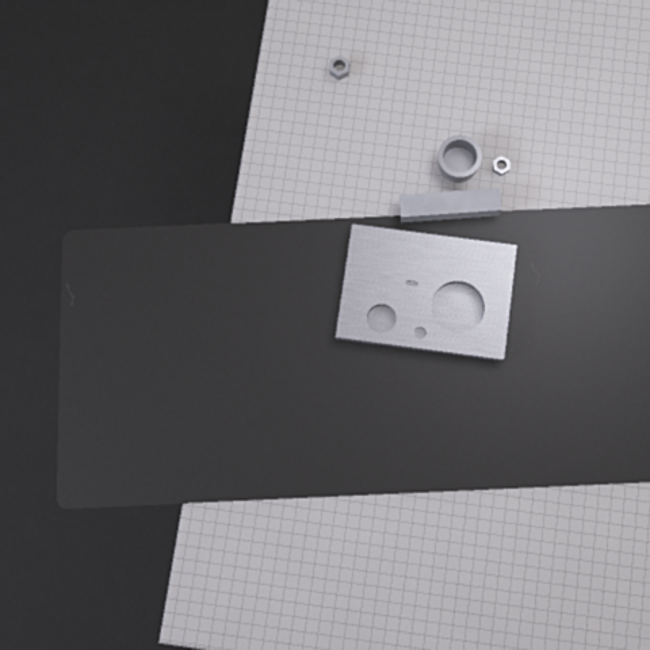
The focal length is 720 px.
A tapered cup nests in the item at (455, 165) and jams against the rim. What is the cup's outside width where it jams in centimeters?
2.8 centimeters.
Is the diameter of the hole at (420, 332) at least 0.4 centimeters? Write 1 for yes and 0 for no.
1
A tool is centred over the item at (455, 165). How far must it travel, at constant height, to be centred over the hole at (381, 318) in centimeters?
14.6 centimeters.
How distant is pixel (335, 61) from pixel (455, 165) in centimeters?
13.4 centimeters.
